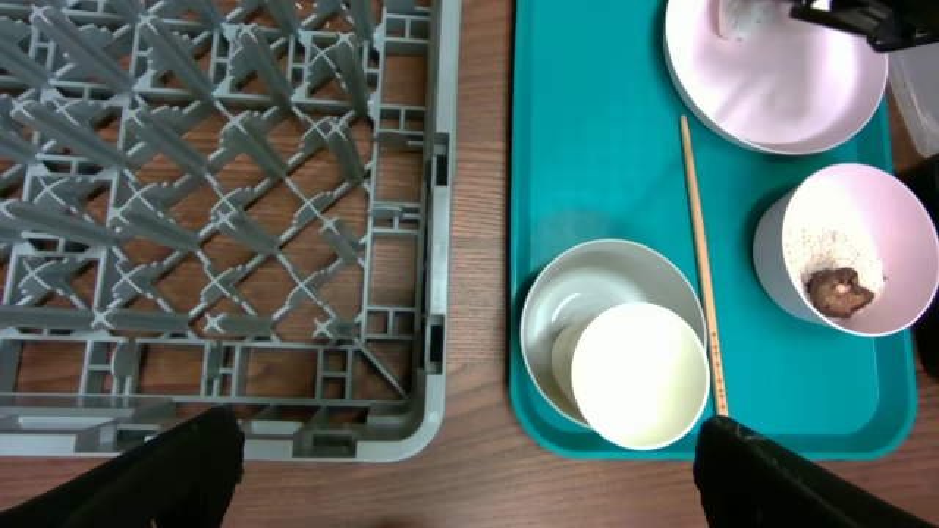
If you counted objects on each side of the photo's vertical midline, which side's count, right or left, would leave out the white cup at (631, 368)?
left
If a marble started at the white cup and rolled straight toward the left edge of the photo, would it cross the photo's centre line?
yes
